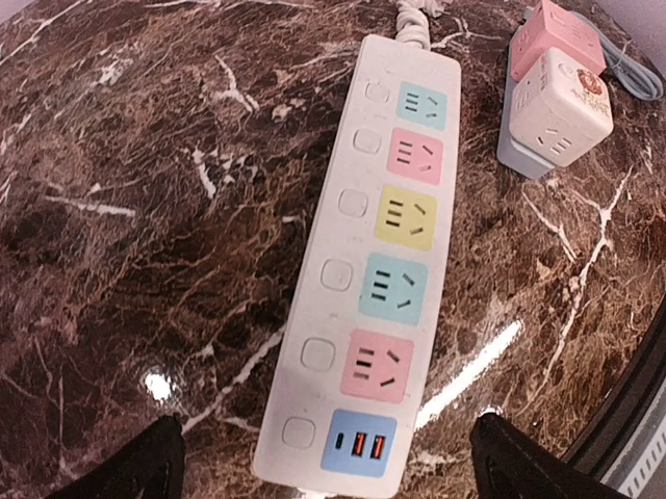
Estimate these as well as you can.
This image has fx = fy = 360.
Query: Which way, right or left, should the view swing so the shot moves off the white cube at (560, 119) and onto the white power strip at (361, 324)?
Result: left
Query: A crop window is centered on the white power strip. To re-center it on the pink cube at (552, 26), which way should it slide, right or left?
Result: right
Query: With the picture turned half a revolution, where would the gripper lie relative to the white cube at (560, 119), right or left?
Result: right
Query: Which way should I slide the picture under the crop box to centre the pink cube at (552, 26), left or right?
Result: left
